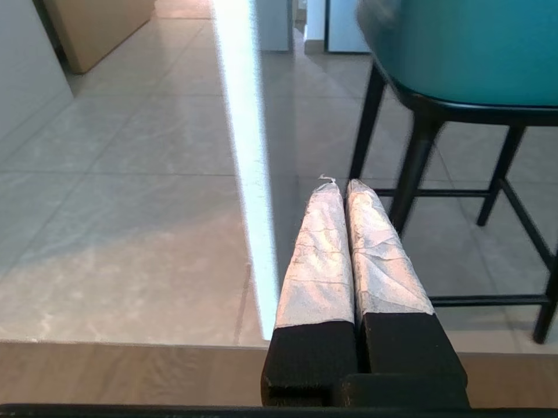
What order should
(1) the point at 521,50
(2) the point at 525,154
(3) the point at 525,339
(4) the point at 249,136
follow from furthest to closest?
(2) the point at 525,154, (3) the point at 525,339, (4) the point at 249,136, (1) the point at 521,50

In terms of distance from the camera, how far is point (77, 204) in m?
1.178

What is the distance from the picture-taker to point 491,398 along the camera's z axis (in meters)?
0.689

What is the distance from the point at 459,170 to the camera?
1239 millimetres

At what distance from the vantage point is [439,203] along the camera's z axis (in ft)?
3.651

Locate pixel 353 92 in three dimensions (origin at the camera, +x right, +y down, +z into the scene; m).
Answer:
(0.339, -0.529, 1.696)

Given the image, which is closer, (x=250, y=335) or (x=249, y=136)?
(x=249, y=136)

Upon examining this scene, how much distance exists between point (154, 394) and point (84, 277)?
0.377 meters

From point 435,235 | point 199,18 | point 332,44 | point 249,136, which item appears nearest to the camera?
point 249,136

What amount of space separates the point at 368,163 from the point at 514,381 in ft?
2.570

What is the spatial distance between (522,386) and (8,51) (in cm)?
181.5

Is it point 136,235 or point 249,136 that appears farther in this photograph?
point 136,235

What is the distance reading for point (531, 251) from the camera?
95.5 cm

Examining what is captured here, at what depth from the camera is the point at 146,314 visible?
872 mm

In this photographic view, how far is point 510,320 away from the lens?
80.6cm

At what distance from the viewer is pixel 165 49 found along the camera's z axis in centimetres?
218.5

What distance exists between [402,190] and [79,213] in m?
0.964

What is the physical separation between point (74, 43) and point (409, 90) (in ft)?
6.262

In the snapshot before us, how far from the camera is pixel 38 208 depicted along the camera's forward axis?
1172mm

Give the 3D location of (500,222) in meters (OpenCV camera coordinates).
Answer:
(0.644, 0.038, 1.046)

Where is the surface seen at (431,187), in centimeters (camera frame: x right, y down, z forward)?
(49.2, -7.0, 117.9)

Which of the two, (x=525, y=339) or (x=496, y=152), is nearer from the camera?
(x=525, y=339)

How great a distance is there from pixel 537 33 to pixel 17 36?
1.661 meters
